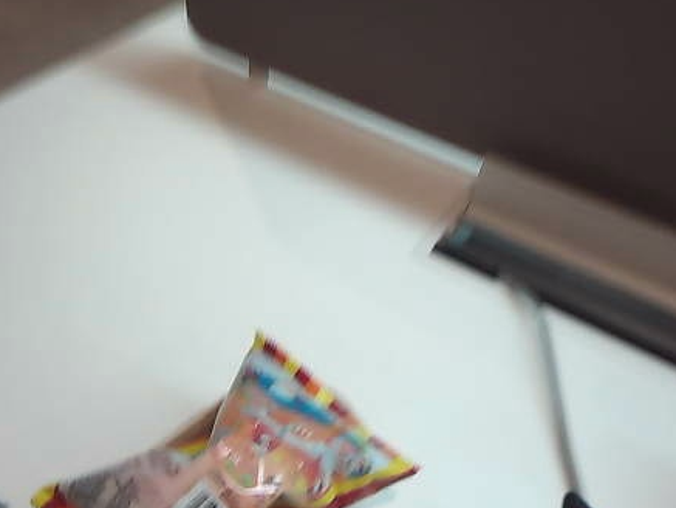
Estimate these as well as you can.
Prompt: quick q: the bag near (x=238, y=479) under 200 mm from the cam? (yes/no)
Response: No

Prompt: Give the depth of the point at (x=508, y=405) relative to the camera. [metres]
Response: 0.558 m or so.

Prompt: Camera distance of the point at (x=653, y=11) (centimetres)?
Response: Its depth is about 54.9 cm.

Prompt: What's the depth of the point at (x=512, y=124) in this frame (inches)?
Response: It's roughly 27.2 in from the lens.

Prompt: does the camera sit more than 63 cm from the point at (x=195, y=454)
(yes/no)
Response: No

